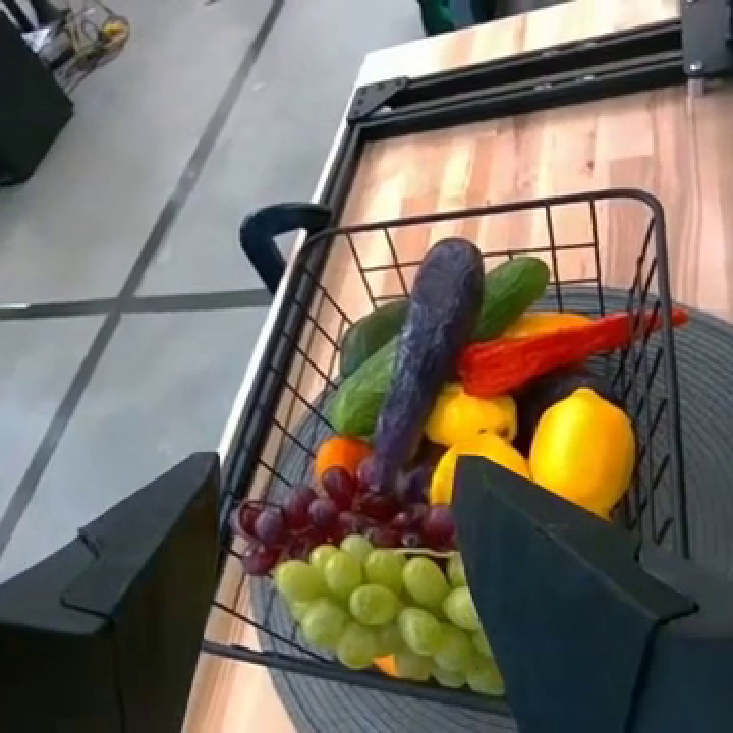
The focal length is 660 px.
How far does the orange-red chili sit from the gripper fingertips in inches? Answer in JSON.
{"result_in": 11.9}

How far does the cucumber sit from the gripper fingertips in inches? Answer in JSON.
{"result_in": 12.5}

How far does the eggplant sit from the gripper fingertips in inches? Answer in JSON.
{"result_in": 10.5}

